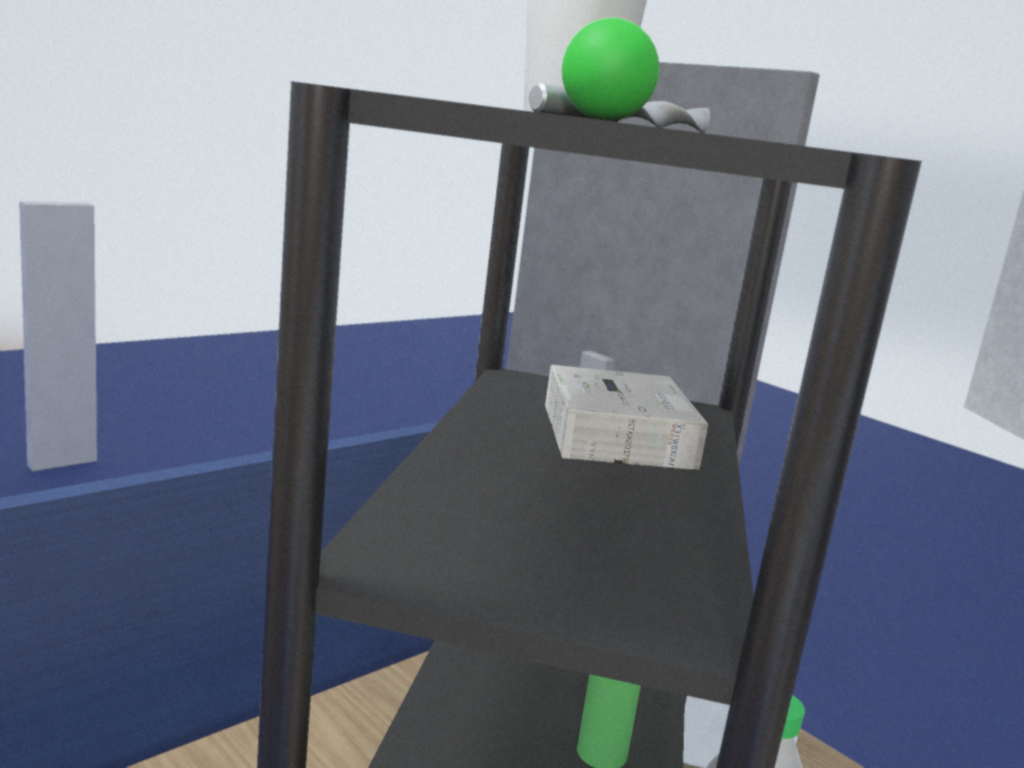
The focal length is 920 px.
1. how far is it the cylinder at pixel <607, 722> to the box at pixel <624, 418>
Answer in centimeters. Tell me briefly.
16.4 cm
2. how far the surface at <326, 536> from the ball at pixel <610, 69>
Answer in centimeters. Answer in a sentence.
I get 64.5 cm.
3. Say which is nearer to the lens: the ball at pixel <610, 69> or the cylinder at pixel <607, 722>. Tell me briefly.
The ball, I think.
4. Estimate the depth separation of the box at pixel <624, 418> relative to the surface at <328, 561>. Answer in centimeters. Tell me briefly.
Around 12.6 cm deeper.
5. Of the surface at <326, 536> and the surface at <736, 189>, which has the smaller depth? Answer in a sentence.
The nearer one is the surface at <326, 536>.
6. please estimate depth for the surface at <565, 438>
Answer in centimeters. Answer in a sentence.
The depth is 46.4 cm.
7. How much farther off is the surface at <694, 738> than the surface at <503, 272>? Answer in centimeters. Tell me briefly.
About 21.3 cm.
8. Distance of the surface at <813, 725> from the lens? Answer in centimeters. Tell me briefly.
Close to 231.9 cm.
